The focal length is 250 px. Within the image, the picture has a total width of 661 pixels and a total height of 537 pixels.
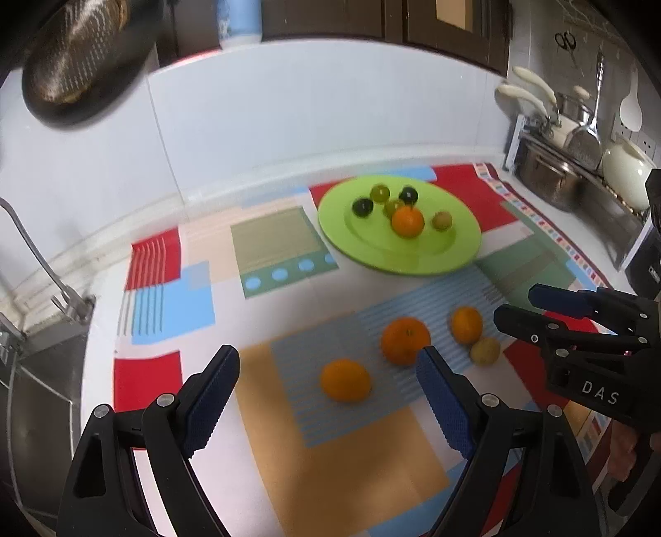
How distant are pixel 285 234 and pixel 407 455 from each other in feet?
0.902

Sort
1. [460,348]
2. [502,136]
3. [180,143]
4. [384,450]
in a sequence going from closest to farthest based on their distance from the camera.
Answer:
[384,450], [460,348], [180,143], [502,136]

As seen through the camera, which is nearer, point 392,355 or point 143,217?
point 392,355

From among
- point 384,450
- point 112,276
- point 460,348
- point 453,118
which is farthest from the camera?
point 453,118

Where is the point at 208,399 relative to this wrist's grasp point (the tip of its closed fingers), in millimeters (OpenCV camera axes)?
(-42, 8, -55)

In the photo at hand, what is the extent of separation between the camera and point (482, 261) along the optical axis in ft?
0.904

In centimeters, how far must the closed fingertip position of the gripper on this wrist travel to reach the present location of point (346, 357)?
8.3

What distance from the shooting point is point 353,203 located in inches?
12.60

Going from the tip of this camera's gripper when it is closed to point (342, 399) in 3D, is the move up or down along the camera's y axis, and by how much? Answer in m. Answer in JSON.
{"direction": "down", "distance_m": 0.050}

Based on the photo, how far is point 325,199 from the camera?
1.091ft

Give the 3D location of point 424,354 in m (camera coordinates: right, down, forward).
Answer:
(0.042, 0.033, 0.102)

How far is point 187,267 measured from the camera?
0.284m

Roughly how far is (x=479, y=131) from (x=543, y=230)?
255mm

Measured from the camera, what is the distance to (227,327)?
22.8cm

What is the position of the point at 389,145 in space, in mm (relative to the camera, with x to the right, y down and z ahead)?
(105, -230, 379)

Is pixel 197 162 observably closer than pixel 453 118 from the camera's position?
Yes

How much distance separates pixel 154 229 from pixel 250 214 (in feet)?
0.498

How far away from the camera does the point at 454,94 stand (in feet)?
1.085

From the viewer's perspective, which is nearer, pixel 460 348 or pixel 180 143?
pixel 460 348

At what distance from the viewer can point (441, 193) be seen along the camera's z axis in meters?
0.348

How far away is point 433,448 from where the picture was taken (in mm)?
149

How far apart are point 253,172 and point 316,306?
0.224 metres

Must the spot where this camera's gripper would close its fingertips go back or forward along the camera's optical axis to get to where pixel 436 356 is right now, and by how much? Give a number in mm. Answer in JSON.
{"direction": "back", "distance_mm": 34}

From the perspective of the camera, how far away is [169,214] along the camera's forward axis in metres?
0.305

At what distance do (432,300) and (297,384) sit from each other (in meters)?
0.154

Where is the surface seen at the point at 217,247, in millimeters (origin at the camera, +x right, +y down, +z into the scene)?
(-142, -43, 304)

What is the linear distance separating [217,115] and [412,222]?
0.282 metres
